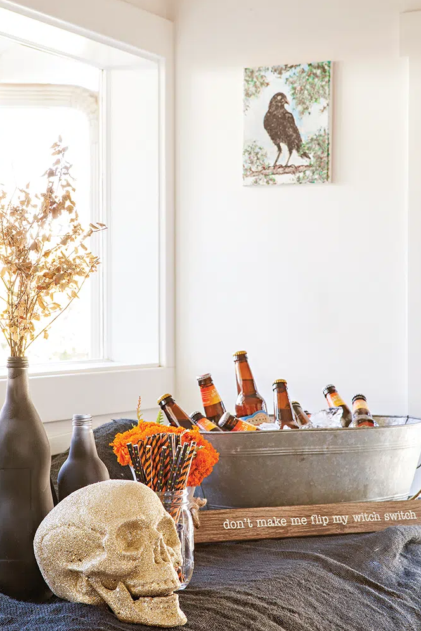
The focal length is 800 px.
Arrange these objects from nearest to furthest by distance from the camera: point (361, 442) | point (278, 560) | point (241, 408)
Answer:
point (278, 560), point (361, 442), point (241, 408)

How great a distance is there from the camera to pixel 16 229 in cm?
105

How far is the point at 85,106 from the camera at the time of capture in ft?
7.49

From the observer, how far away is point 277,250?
2145 millimetres

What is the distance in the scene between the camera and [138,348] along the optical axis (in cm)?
228

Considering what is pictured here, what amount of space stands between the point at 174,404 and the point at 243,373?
281 millimetres

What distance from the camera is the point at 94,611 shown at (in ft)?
2.93

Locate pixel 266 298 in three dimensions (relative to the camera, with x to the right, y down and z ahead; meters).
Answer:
(0.15, -0.05, 2.16)

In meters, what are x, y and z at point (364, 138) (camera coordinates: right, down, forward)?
(0.39, -0.45, 2.04)

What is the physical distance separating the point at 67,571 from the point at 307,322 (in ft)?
4.25

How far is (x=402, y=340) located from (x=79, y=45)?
3.67 feet

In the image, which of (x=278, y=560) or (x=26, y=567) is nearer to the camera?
(x=26, y=567)

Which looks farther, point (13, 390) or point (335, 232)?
point (335, 232)

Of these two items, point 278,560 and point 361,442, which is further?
point 361,442

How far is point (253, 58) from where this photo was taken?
84.9 inches

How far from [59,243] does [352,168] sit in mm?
1142

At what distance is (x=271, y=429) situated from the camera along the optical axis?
1435 mm

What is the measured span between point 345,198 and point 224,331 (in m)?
0.49

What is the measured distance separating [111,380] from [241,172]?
0.66 meters

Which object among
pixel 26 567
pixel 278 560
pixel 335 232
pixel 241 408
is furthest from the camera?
pixel 335 232

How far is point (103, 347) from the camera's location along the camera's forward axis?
2323 millimetres

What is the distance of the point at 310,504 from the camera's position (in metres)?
1.43

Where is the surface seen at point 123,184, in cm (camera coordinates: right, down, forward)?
(-25, -38, 230)
